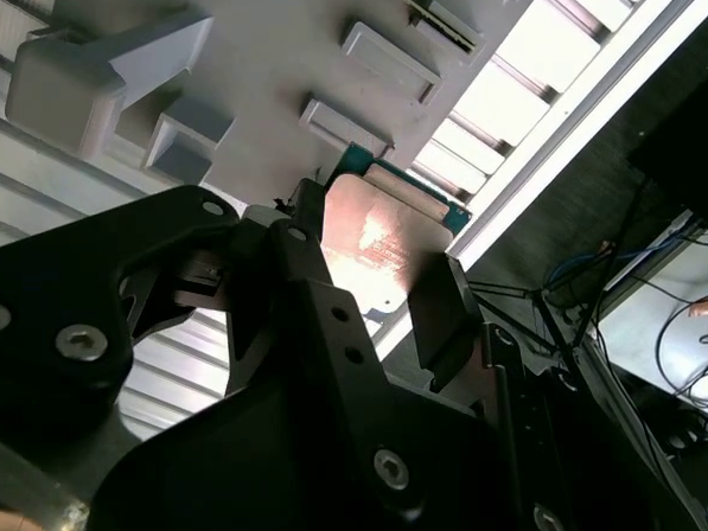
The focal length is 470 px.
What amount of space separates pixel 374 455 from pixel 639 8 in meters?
0.299

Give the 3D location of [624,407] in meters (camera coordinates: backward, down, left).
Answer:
(-1.081, 0.325, -0.620)

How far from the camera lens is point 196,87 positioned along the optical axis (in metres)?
0.275

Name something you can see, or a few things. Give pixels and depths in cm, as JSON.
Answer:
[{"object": "cpu", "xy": [375, 241], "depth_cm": 15.0}, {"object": "slatted bench", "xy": [547, 48], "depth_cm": 26.9}, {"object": "grey holder", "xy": [263, 48], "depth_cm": 26.3}]

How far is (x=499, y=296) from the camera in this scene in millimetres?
1313

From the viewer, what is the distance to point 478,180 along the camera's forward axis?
0.315 metres

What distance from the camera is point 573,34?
26.6 centimetres

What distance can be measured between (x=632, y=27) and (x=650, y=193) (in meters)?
1.134

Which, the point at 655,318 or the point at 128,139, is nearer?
the point at 128,139

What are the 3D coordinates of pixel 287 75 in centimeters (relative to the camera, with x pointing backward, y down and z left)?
(-27.1, -11.0, 3.8)

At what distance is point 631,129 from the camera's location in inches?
44.70

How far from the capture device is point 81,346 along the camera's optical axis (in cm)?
6.2

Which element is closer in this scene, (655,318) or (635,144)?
(635,144)

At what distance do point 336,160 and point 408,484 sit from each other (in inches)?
10.15

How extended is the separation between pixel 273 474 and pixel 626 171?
1360 mm

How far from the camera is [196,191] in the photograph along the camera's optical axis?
0.107m

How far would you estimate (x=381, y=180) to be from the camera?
13.6cm

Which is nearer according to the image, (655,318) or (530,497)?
(530,497)
